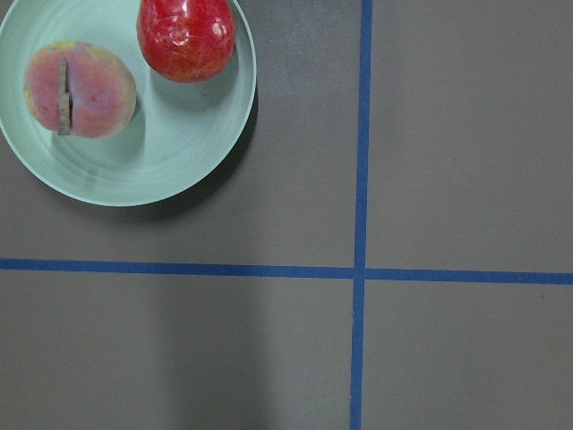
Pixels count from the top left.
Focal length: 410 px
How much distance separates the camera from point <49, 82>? About 30.4 cm from the camera.
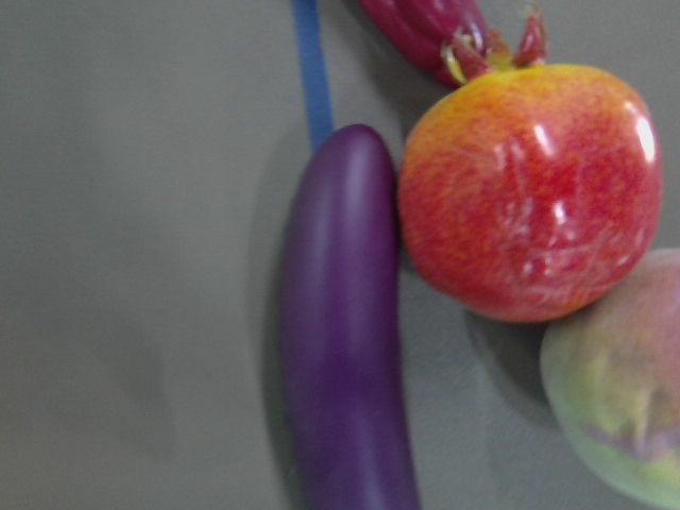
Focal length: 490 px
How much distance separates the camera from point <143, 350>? About 19.5 cm from the camera.
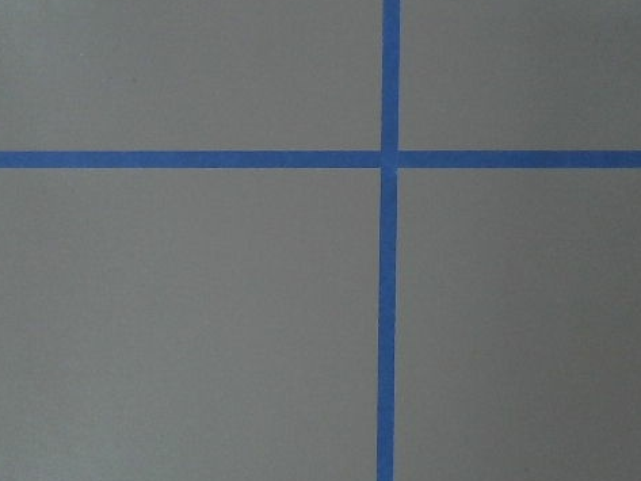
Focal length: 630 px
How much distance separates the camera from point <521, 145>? About 37.4 cm from the camera.
